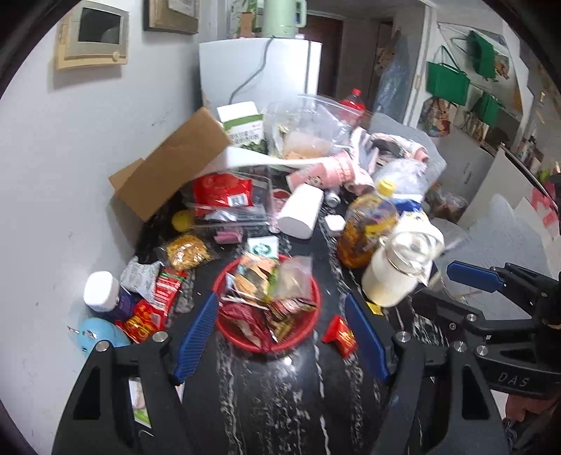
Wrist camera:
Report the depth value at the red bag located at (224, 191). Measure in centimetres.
47.6
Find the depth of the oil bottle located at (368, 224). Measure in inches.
13.7
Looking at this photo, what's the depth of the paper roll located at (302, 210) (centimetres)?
47.6
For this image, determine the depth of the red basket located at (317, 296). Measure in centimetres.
33.9
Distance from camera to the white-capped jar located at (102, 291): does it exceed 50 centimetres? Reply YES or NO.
NO
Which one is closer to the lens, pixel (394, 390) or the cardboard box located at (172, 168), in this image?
pixel (394, 390)
